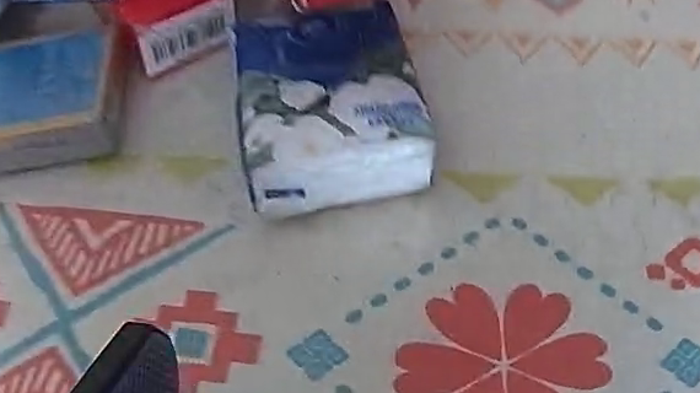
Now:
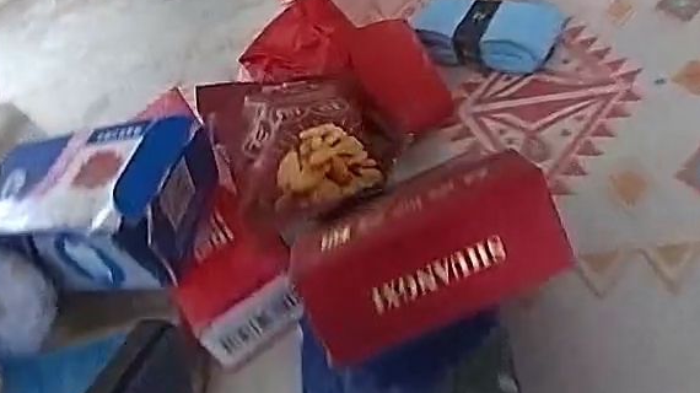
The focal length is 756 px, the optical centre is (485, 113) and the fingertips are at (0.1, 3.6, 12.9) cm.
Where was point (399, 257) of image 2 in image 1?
out of view
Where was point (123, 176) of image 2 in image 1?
out of view
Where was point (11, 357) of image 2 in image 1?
out of view
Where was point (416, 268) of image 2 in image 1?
out of view
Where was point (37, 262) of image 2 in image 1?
out of view
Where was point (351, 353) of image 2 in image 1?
out of view
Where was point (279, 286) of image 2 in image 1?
[214, 8]
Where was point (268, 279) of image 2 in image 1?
[206, 0]
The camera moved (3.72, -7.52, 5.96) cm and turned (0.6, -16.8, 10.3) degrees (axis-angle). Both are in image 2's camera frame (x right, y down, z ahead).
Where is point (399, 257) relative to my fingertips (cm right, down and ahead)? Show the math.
Same point in image 1: out of view, so can't triangulate
Estimated depth ≈ 14.9 cm
Right of the camera = (x - centre x) * depth / focal length = (399 - 485) * 14.9 / 756 = -1.7 cm
Down from the camera = (y - centre y) * depth / focal length = (257 - 113) * 14.9 / 756 = 2.8 cm
Offset = (right, down, depth) - fingertips = (-1.7, 2.8, 14.9) - (0.1, 3.6, 12.9) = (-1.8, -0.8, 2.0) cm
Would the fingertips close on that exact spot? no
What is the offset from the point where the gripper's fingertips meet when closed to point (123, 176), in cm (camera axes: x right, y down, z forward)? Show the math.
Same point in image 1: out of view, so can't triangulate
Estimated depth ≈ 21.0 cm
Right of the camera ≈ -11.0 cm
Down from the camera ≈ 1.9 cm
Offset = (right, down, depth) - fingertips = (-11.0, 1.9, 21.0) - (0.1, 3.6, 12.9) = (-11.1, -1.7, 8.1) cm
Would the fingertips close on that exact spot? no
